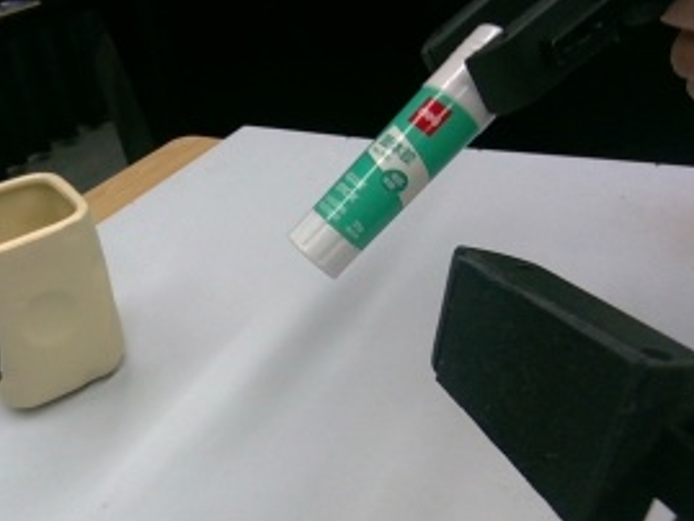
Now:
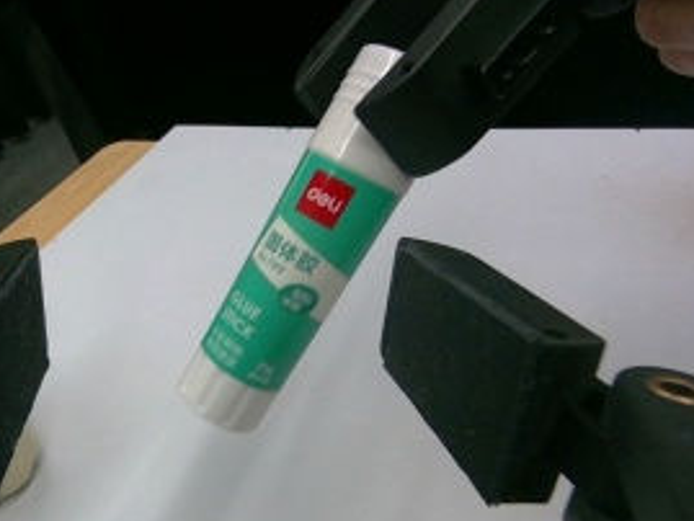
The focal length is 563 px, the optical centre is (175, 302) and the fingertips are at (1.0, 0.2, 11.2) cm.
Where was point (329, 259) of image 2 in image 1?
[422, 157]
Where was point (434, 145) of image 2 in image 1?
[512, 91]
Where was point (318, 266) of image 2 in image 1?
[414, 160]
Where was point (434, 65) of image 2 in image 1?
[522, 36]
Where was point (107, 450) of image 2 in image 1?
[181, 354]
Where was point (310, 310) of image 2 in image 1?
[400, 191]
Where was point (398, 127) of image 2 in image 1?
[491, 74]
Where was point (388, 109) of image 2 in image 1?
[487, 61]
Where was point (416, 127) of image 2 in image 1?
[503, 76]
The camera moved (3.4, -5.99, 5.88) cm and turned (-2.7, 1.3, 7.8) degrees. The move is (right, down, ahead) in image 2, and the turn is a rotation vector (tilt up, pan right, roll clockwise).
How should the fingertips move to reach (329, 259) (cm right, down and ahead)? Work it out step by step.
In image 1: (422, 157)
Lens distortion: small
With the camera's turn undone = (422, 157) rotated by (2.7, -1.3, -7.8) degrees = (387, 98)
Disparity in y = 98 - 259 = -161 px
Pixels from centre = 98 - 302 = -204 px
Depth = (focal length * move down - pixels from centre * move ahead) / disparity = (563 * (-5.99) - (-204) * 5.88) / (-161) = (-3372.37 - (-1199.52)) / (-161) = -2172.85 / (-161) = 13.5 cm
Right of the camera = (x - centre x) * depth / focal length = (329 - 175) * 13.5 / 563 = 3.7 cm
Down from the camera = (y - centre y) * depth / focal length = (259 - 302) * 13.5 / 563 = -1.0 cm
From the fingertips = (right, down, depth) - fingertips = (3.7, -1.0, 13.5) - (1.0, 0.2, 11.2) = (2.7, -1.2, 2.3) cm
If I closed now, would that point be between the fingertips? no
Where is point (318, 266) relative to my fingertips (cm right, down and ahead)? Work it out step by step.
In image 1: (414, 160)
Lens distortion: small
With the camera's turn undone = (414, 160) rotated by (2.7, -1.3, -7.8) degrees = (379, 102)
Disparity in y = 102 - 266 = -164 px
Pixels from centre = 102 - 302 = -200 px
Depth = (focal length * move down - pixels from centre * move ahead) / disparity = (563 * (-5.99) - (-200) * 5.88) / (-164) = (-3372.37 - (-1176)) / (-164) = -2196.37 / (-164) = 13.4 cm
Right of the camera = (x - centre x) * depth / focal length = (318 - 175) * 13.4 / 563 = 3.4 cm
Down from the camera = (y - centre y) * depth / focal length = (266 - 302) * 13.4 / 563 = -0.9 cm
From the fingertips = (right, down, depth) - fingertips = (3.4, -0.9, 13.4) - (1.0, 0.2, 11.2) = (2.4, -1.1, 2.2) cm
If I closed now, would that point be between the fingertips? no
